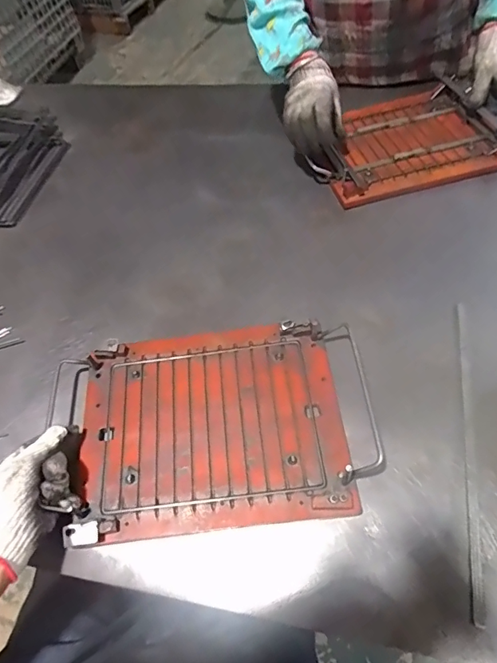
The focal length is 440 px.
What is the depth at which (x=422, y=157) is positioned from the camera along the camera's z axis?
0.738m

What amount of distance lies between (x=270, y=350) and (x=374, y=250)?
236 millimetres

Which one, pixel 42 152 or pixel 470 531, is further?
pixel 42 152

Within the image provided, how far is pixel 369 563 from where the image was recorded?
436 millimetres

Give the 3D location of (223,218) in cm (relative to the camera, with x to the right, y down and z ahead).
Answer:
(-3.9, -17.9, 70.3)

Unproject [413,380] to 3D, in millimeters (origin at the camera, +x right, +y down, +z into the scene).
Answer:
(196, 58, 530)

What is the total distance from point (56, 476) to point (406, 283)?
50.1 cm

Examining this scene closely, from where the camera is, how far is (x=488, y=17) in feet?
2.436

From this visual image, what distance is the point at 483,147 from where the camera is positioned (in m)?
0.733

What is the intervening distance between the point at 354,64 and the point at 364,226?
1.306ft

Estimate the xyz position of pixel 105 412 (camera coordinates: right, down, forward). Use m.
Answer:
(-0.176, 0.099, 0.538)

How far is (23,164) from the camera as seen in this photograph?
85.4 cm

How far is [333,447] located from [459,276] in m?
0.308

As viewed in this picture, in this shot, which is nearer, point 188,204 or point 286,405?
point 286,405

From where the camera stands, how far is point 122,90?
3.524 ft

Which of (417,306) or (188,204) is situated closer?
(417,306)

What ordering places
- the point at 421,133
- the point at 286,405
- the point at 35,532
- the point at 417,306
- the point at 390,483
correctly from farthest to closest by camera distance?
the point at 421,133
the point at 417,306
the point at 286,405
the point at 390,483
the point at 35,532

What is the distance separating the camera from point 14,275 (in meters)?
0.688

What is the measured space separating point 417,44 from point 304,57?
0.870ft

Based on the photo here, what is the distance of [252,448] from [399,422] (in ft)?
0.558

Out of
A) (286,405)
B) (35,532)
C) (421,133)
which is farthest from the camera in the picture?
(421,133)

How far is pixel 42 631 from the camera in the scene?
0.523 m

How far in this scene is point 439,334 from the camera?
1.854ft
